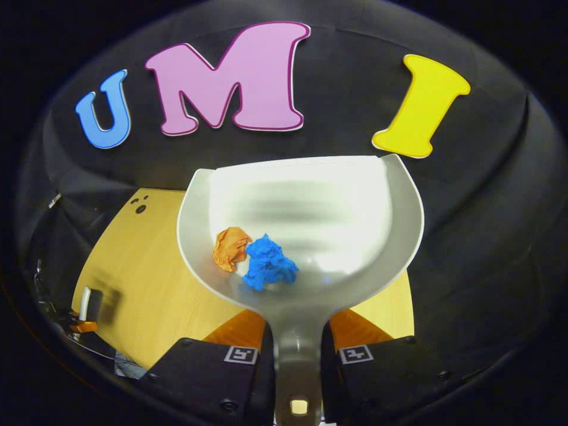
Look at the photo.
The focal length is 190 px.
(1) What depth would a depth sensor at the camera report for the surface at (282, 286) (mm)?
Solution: Roughly 133 mm
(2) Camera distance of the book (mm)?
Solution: Book not found
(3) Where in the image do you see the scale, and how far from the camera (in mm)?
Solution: No scale in this image
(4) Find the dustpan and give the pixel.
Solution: (390, 236)
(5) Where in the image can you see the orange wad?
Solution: (230, 248)
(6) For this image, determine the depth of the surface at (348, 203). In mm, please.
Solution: Roughly 150 mm
